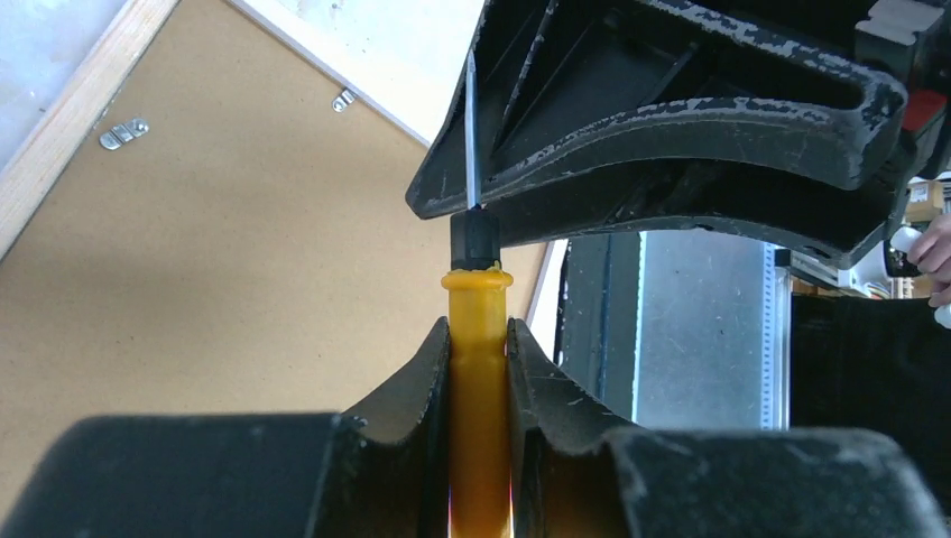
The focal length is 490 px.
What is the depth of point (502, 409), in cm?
12.0
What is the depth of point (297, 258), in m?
0.29
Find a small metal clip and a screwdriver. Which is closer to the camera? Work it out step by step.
Small metal clip: at (127, 131), depth ≈ 23.4 cm
Screwdriver: at (477, 280), depth ≈ 12.3 cm
Comparison: 12.3 < 23.4
Closer to the camera: screwdriver
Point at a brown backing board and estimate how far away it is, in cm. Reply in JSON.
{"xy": [222, 268], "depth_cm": 26.1}
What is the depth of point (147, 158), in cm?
24.1
